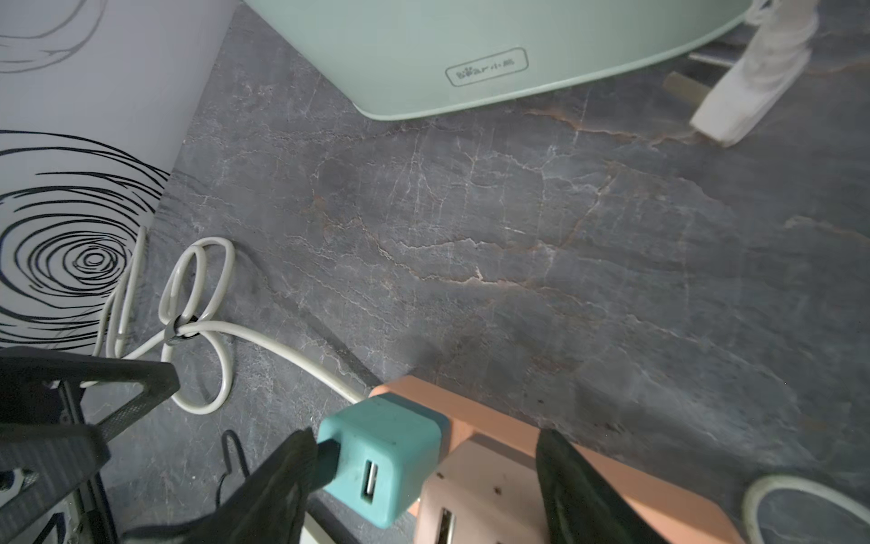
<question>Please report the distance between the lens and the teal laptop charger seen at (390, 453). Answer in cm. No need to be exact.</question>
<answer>Roughly 10 cm</answer>
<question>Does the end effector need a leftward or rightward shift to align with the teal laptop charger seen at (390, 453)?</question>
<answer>Left</answer>
